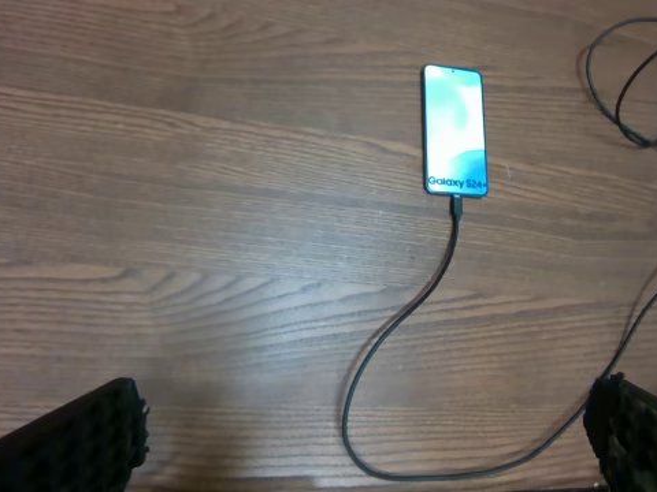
Operator: distance point (x=523, y=105) and point (x=438, y=151)
A) 14.2 cm B) 4.2 cm C) 2.3 cm D) 7.7 cm
Robot: A)
Operator: Point (x=355, y=442) — depth?
A) 42.9 cm B) 62.3 cm
Robot: A)
Operator: How far are point (x=355, y=442) and point (x=205, y=342) from each other?
A) 37.4 cm B) 17.2 cm
Robot: B)
Operator: Which one is less deep in the scene, point (x=438, y=151) or point (x=41, y=465)?
A) point (x=41, y=465) B) point (x=438, y=151)
Robot: A)
Operator: From the camera, how far is point (x=205, y=342)?
A) 78.3 cm B) 22.7 cm C) 42.2 cm D) 145.3 cm
Robot: C)
